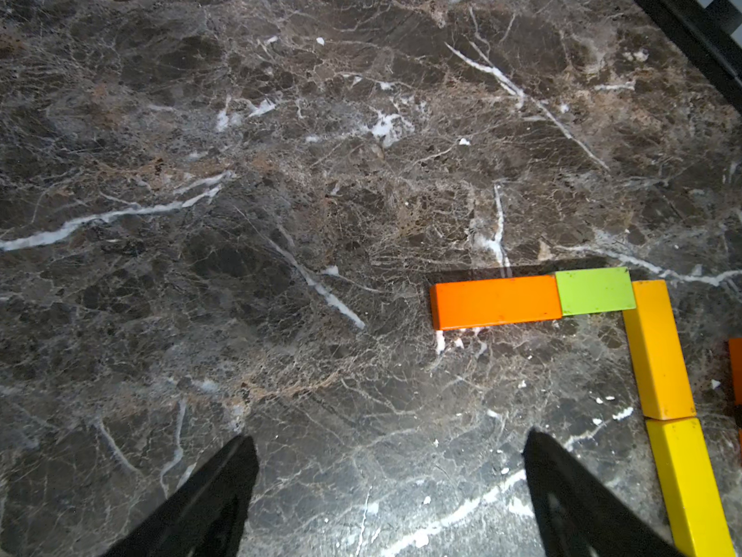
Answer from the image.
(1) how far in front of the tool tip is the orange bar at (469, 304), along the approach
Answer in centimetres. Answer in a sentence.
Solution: Depth-wise, along the approach, the orange bar at (469, 304) lies in front of the fingers by 11.3 centimetres.
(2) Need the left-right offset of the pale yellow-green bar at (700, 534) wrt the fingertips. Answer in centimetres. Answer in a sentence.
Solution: Compared with the fingertips, the pale yellow-green bar at (700, 534) sits off to the side by 20.3 centimetres to the right.
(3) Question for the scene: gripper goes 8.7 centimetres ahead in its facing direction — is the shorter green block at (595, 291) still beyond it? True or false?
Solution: True.
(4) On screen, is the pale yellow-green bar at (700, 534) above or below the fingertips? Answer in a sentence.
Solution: In the 2D image, the pale yellow-green bar at (700, 534) is below the fingertips.
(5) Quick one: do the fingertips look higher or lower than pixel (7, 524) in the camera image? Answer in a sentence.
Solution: The fingertips are higher in the camera image.
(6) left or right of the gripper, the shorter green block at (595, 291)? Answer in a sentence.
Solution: To center on the shorter green block at (595, 291), the arm must translate right.
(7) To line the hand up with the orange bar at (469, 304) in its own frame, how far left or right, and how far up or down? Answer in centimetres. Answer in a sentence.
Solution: The in-plane displacement from the gripper axis to the orange bar at (469, 304) amounts to 5.6 centimetres to the right and 2.5 centimetres down.
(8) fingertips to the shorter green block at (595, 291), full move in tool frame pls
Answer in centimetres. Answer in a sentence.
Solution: Measured from the fingertips in the tool frame, the shorter green block at (595, 291) lies 15.1 centimetres to the right, 2.5 centimetres down and 13.1 centimetres forward.
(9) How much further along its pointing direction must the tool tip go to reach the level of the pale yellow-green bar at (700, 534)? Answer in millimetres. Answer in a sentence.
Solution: The along-axis distance from the fingertips to the pale yellow-green bar at (700, 534) works out to 45 millimetres.
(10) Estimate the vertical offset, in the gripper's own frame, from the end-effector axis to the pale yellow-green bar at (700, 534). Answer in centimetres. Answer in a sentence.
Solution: The up/down offset of the pale yellow-green bar at (700, 534) from the tool axis, in the gripper's own frame, is 14.5 centimetres down.
